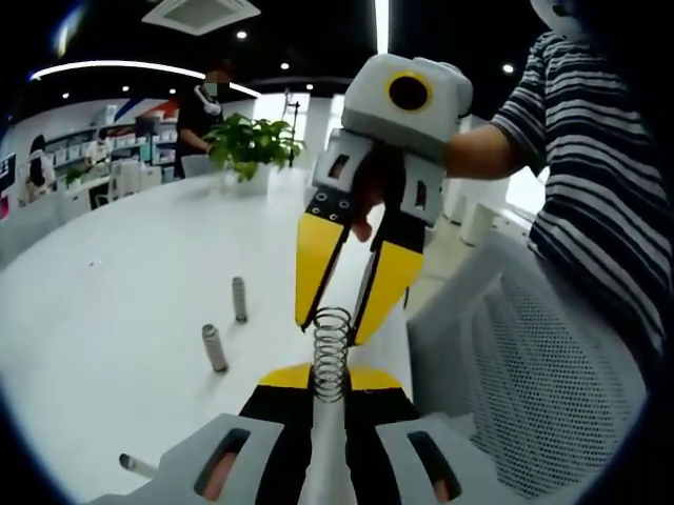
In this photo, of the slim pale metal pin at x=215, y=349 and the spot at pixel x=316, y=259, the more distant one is the slim pale metal pin at x=215, y=349.
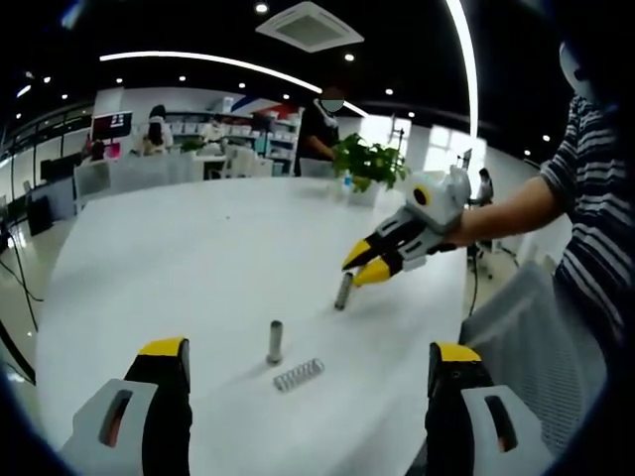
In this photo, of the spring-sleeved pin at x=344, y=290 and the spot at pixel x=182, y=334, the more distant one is the spring-sleeved pin at x=344, y=290.
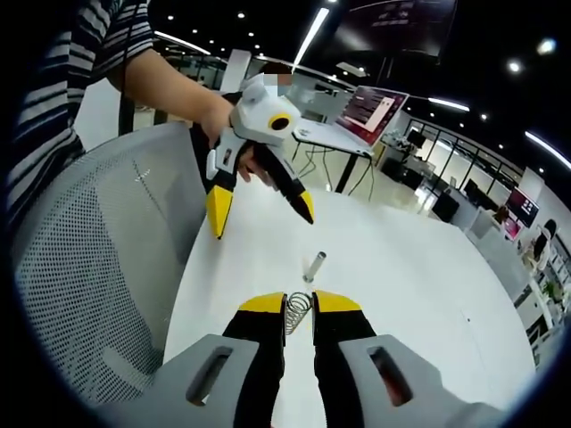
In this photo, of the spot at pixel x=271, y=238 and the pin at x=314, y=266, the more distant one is the spot at pixel x=271, y=238.
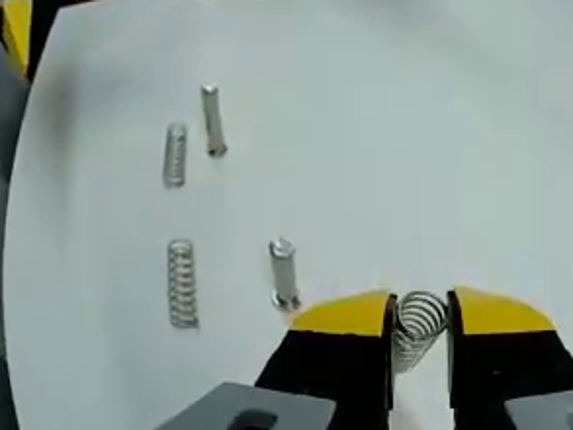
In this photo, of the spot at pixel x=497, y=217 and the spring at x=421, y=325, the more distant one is the spot at pixel x=497, y=217.
